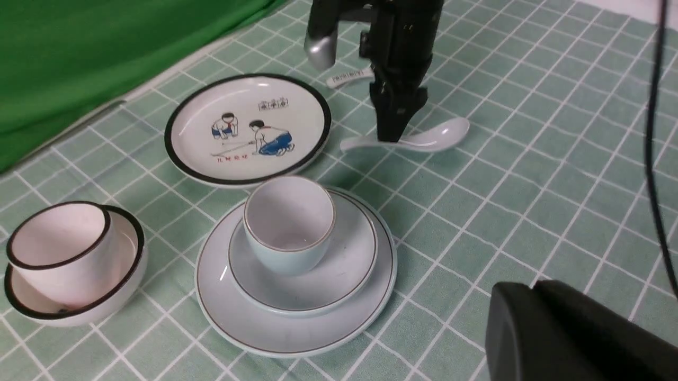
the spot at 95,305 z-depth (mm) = 374
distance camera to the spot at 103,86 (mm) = 602
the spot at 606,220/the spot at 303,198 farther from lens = spot at 606,220
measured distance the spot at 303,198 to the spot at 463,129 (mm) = 212
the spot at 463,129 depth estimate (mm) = 517
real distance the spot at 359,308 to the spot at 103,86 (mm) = 437
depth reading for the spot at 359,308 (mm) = 405
